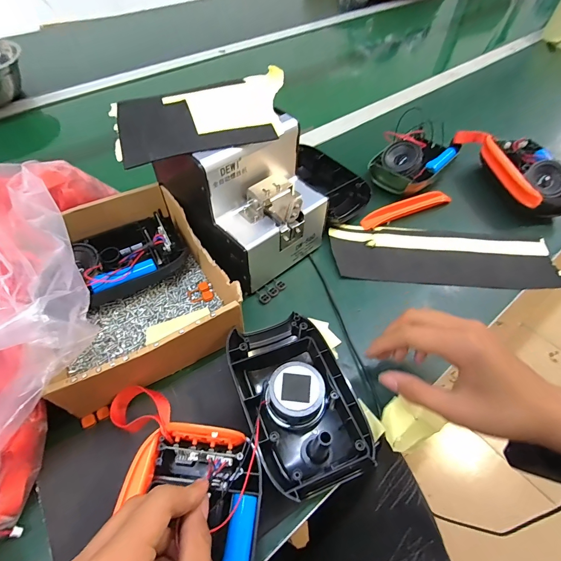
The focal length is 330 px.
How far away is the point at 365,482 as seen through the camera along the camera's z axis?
0.369 metres

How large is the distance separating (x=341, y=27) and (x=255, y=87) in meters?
1.239

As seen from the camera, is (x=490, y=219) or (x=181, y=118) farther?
(x=490, y=219)

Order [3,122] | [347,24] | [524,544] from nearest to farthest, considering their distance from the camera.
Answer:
[3,122]
[524,544]
[347,24]

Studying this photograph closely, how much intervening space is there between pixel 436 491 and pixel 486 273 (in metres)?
0.791

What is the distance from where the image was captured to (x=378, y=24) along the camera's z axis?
1.297m

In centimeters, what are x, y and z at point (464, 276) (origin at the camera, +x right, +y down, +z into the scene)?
(23.4, -0.3, 42.2)

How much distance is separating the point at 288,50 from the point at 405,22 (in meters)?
0.462

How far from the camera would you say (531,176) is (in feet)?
1.596

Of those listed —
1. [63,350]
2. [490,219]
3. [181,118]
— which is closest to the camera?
[63,350]

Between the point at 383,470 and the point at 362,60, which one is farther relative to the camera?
the point at 362,60

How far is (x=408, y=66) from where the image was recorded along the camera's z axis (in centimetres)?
169.2

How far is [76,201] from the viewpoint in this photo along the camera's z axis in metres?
0.392

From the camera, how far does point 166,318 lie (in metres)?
0.352

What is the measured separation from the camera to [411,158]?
1.670 feet

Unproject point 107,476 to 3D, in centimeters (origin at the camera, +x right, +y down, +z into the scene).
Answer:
(-15.1, 17.1, 27.4)

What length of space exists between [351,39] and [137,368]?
1.566 metres

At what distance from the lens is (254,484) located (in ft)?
0.770

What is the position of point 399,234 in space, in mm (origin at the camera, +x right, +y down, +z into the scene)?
(165, -62, 465)

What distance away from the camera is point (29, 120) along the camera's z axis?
2.432ft

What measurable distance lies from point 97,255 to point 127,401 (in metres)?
0.165

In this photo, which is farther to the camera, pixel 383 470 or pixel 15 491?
pixel 383 470

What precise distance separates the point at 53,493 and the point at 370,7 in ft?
5.109
